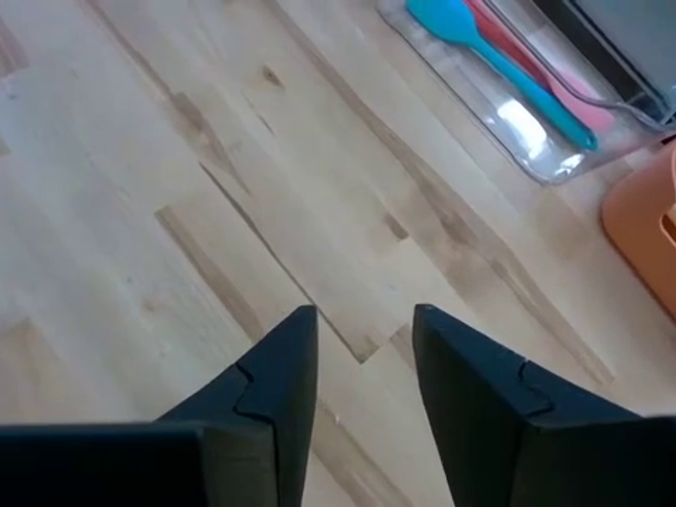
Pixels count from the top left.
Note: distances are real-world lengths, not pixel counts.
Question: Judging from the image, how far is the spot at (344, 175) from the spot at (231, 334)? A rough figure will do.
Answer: 135 mm

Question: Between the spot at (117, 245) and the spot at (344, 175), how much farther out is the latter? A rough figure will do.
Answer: 55 mm

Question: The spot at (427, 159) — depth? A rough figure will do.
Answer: 351 mm

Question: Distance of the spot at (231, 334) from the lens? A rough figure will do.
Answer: 275 mm

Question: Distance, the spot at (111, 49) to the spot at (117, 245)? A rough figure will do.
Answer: 141 mm

